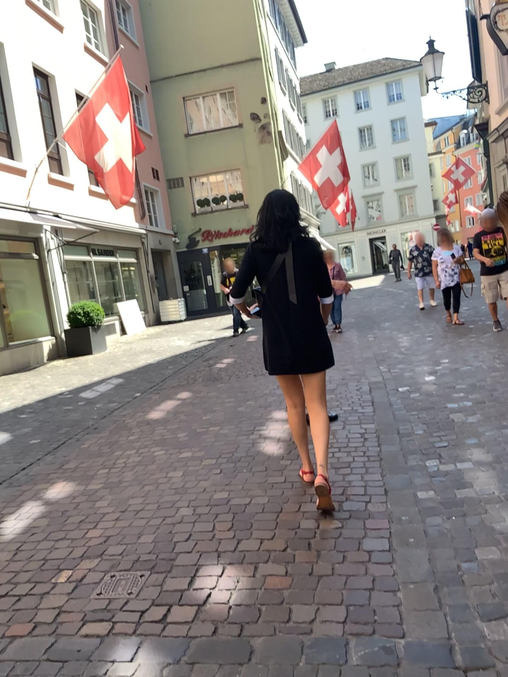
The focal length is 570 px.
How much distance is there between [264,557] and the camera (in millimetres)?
2561

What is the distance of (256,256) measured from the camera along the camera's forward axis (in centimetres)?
312

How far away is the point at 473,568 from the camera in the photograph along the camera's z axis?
230 centimetres

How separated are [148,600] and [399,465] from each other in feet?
5.98

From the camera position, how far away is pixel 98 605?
7.68 feet

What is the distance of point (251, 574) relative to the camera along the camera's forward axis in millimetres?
2439

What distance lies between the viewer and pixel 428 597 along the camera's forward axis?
216 cm

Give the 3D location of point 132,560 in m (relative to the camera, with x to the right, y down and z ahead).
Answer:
(-0.58, 1.07, 2.69)

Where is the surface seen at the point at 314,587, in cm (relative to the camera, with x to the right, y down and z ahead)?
(24, 102, 230)

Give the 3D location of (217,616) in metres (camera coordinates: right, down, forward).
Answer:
(-0.15, 1.07, 2.17)

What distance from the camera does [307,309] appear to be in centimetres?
305

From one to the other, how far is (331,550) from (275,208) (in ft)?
5.64

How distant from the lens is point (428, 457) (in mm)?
3584

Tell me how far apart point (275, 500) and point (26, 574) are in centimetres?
132

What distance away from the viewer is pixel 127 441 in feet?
15.8

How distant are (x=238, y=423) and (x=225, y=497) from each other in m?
1.68
